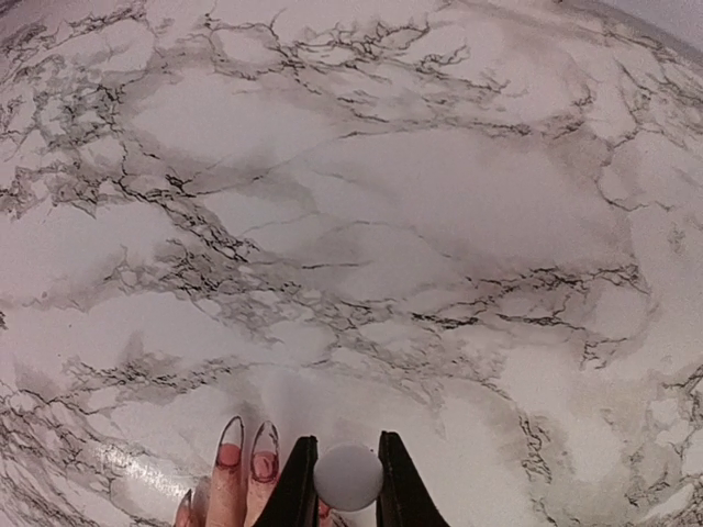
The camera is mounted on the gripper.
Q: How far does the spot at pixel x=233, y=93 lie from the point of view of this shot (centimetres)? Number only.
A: 19.6
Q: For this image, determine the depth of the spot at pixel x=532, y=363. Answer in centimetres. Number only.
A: 15.9
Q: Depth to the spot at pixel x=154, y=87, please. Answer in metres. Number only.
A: 0.205
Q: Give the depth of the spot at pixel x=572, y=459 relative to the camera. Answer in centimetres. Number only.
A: 14.9
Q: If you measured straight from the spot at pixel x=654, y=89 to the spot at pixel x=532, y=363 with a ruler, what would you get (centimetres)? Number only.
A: 19.3
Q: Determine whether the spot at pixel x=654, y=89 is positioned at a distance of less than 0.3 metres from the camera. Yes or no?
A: Yes.
